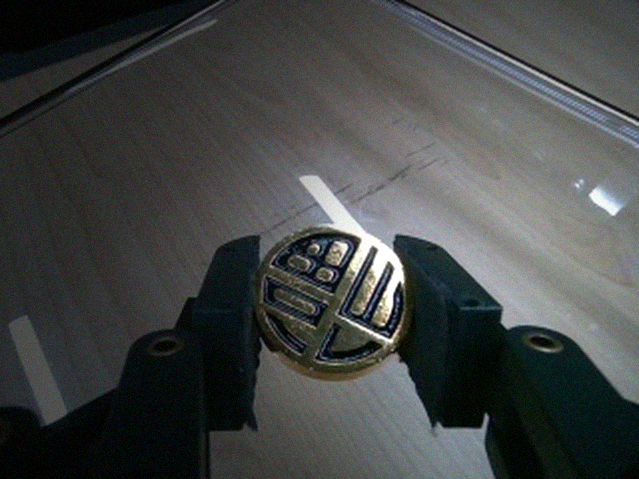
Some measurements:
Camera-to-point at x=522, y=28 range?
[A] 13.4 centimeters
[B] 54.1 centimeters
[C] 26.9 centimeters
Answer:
[C] 26.9 centimeters
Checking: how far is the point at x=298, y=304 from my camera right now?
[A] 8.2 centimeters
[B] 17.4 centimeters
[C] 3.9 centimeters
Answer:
[A] 8.2 centimeters
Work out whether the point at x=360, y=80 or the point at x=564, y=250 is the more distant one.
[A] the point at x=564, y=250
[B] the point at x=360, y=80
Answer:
[B] the point at x=360, y=80
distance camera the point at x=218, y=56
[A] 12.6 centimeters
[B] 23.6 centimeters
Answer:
[B] 23.6 centimeters
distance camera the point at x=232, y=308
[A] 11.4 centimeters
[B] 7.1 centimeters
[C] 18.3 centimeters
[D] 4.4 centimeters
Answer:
[B] 7.1 centimeters
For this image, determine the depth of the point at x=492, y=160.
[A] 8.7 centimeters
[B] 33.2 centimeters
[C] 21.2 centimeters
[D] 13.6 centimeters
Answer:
[C] 21.2 centimeters
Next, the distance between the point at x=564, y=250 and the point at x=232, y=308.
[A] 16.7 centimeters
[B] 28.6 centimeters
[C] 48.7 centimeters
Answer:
[A] 16.7 centimeters
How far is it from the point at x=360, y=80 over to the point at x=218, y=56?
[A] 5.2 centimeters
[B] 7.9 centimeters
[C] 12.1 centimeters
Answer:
[B] 7.9 centimeters
